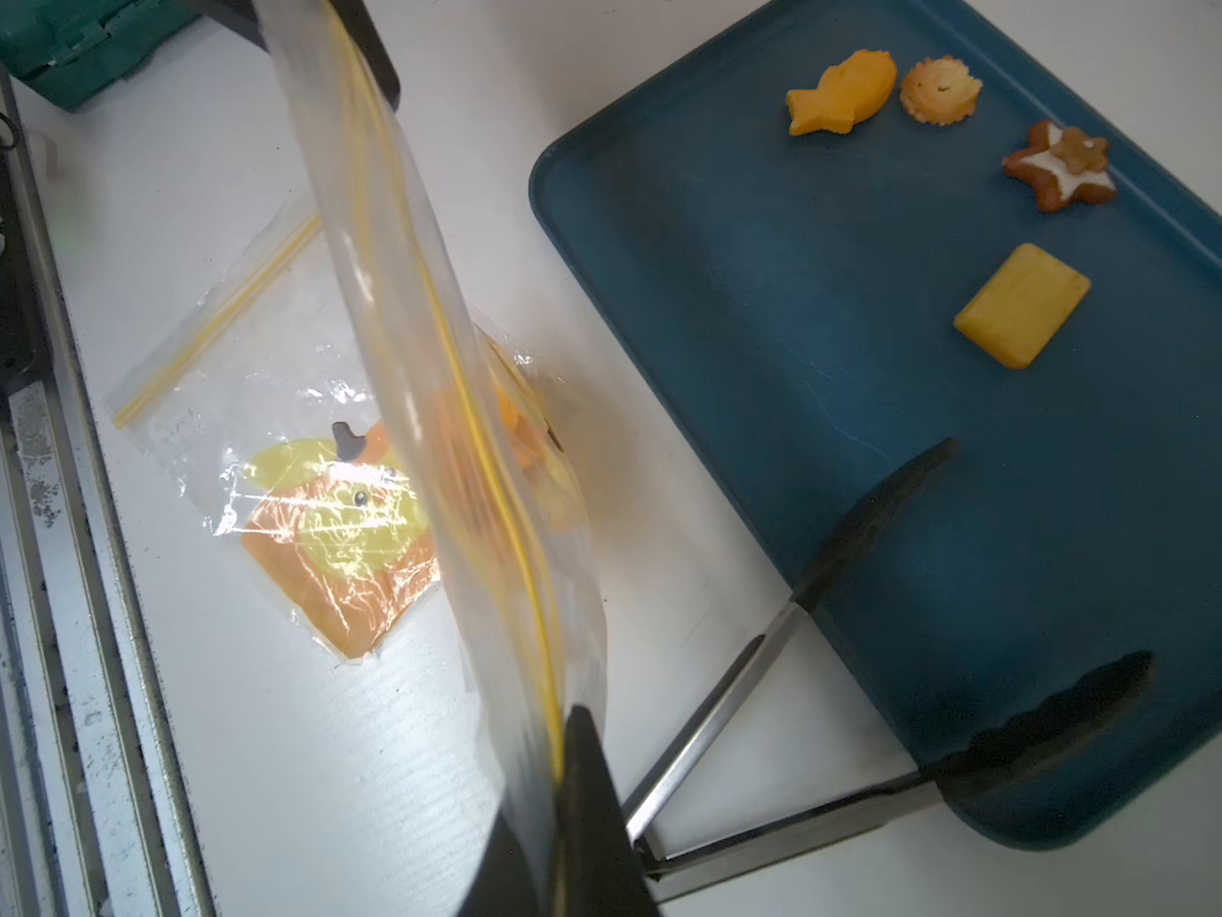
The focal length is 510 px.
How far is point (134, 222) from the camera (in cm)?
33.5
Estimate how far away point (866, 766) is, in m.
0.218
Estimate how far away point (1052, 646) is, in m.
0.218
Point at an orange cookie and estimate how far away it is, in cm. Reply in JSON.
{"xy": [938, 90], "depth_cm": 28.0}
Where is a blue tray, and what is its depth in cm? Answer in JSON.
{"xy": [780, 265], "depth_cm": 27.1}
